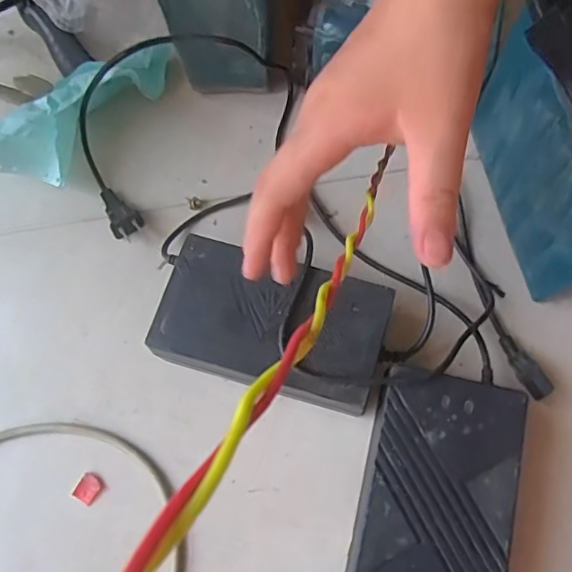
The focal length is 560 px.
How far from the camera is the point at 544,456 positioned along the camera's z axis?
409 mm

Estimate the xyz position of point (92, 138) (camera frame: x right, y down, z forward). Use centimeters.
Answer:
(-17.3, -13.3, 51.7)

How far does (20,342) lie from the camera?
46.6 centimetres

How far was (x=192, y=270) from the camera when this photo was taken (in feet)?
1.372

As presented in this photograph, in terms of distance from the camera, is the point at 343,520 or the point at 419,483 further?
the point at 343,520

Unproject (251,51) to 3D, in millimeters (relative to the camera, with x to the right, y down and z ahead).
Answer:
(-27, -187, 451)

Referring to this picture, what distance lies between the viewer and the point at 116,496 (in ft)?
1.379

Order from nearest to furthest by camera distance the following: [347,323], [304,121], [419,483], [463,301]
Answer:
[304,121], [419,483], [347,323], [463,301]

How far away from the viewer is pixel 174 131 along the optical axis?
0.525 m

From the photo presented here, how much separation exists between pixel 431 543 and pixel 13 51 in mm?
565

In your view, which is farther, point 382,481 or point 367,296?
point 367,296

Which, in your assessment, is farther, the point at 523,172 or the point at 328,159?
the point at 523,172

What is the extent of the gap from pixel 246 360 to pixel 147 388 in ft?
0.331

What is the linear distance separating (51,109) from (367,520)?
1.303ft

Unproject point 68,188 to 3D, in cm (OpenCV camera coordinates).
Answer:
(-18.8, -8.5, 50.1)

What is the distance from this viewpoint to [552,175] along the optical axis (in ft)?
1.221

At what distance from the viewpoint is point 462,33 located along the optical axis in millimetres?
211

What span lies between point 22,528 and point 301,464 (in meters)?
0.207

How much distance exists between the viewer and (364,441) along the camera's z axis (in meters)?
0.412

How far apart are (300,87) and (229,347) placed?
26.4cm

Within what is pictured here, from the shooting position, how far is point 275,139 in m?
0.511

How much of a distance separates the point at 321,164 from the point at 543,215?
0.232 meters

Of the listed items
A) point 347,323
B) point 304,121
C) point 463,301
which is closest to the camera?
point 304,121
